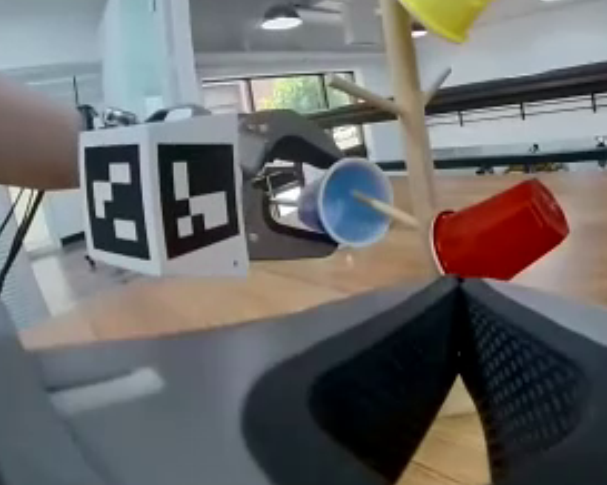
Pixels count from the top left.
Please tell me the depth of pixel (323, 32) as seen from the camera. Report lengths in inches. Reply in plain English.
205.4 inches from the camera.
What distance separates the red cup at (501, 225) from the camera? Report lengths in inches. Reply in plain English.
The red cup at (501, 225) sits about 7.2 inches away.
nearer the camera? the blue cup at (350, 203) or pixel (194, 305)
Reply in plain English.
The blue cup at (350, 203), by the look of it.
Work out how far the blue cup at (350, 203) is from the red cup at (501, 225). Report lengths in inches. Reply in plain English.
They're about 5.6 inches apart.
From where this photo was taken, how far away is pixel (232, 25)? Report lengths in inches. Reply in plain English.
The depth is 175.7 inches.
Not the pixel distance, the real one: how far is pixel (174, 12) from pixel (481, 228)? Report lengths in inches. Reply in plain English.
My estimate is 82.6 inches.
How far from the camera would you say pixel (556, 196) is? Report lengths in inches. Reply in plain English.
18.4 inches.
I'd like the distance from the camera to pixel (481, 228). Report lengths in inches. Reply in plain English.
I'd estimate 7.6 inches.
